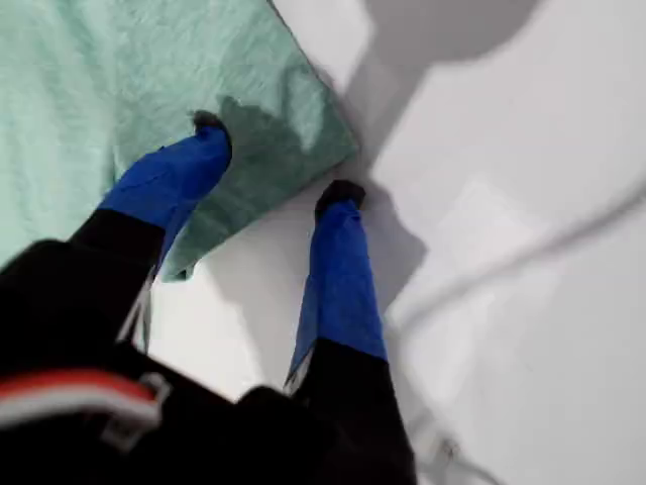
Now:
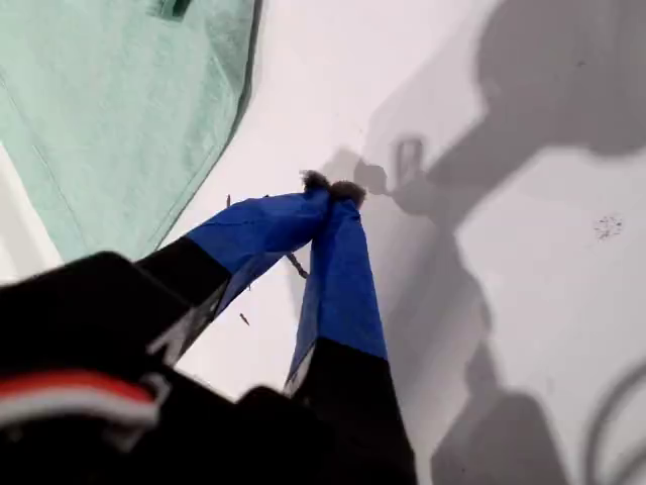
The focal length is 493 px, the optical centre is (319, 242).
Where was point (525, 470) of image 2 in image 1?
out of view
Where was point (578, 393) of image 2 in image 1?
out of view
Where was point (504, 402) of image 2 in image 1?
out of view
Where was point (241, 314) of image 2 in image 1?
out of view
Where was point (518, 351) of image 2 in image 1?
out of view
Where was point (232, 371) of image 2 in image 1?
out of view
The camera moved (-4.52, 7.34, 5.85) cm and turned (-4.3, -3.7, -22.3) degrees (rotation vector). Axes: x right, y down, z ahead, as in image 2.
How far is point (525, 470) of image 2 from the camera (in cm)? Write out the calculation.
Same point in image 1: out of view, so can't triangulate
Depth ≈ 15.9 cm
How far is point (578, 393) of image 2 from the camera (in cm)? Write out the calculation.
Same point in image 1: out of view, so can't triangulate
Depth ≈ 14.3 cm
